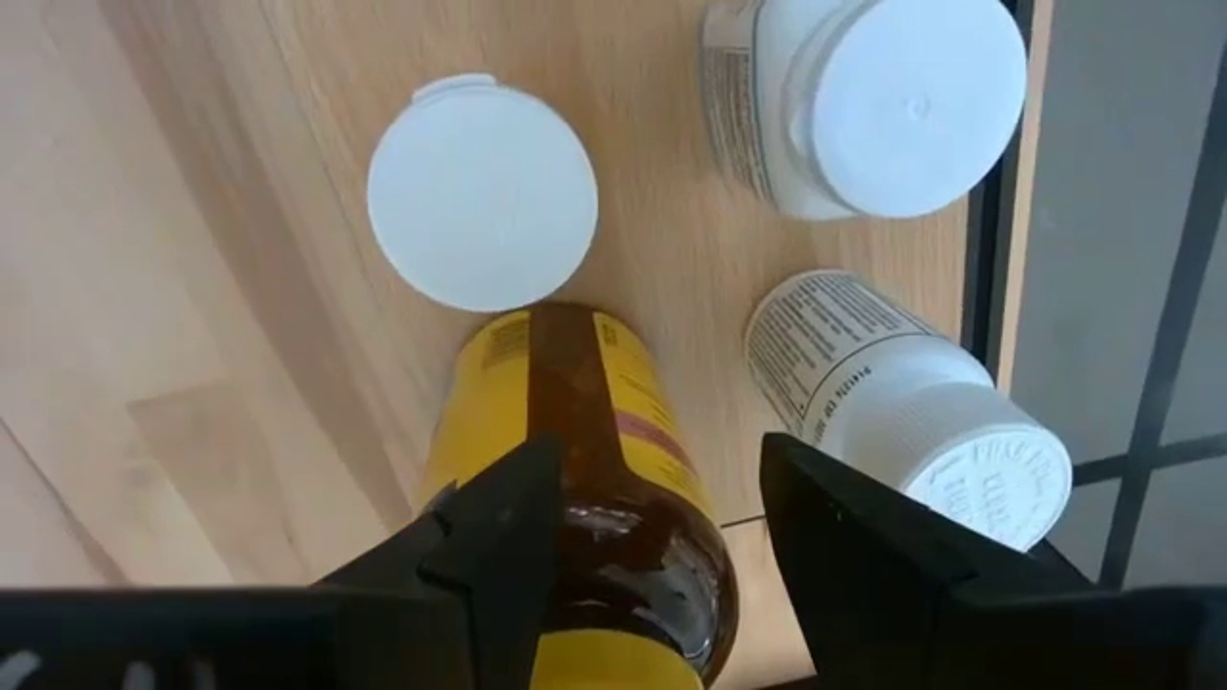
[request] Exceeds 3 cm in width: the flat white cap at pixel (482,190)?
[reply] Yep.
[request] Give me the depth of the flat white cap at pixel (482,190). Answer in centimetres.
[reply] 12.0 cm.
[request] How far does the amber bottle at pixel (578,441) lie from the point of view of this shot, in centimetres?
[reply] 12.8 cm.
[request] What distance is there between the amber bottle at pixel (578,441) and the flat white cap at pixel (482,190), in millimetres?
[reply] 53 mm.
